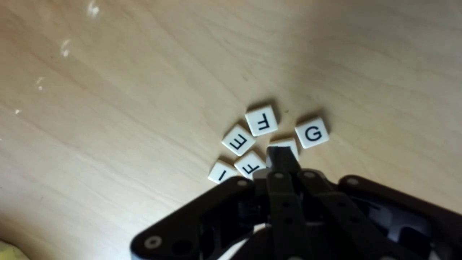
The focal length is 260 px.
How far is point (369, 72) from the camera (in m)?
0.165
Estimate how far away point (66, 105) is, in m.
0.195
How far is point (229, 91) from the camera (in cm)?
17.8
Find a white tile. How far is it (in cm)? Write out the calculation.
Pixel: (260, 117)
Opposite edges: (248, 125), (274, 117)
Size in the image = √((274 - 248)² + (125 - 117)²) = 27 px
Actual size ≈ 1.9 cm
Depth = focal length · actual size / size in the image = 260 · 1.9 / 27 = 18.3 cm
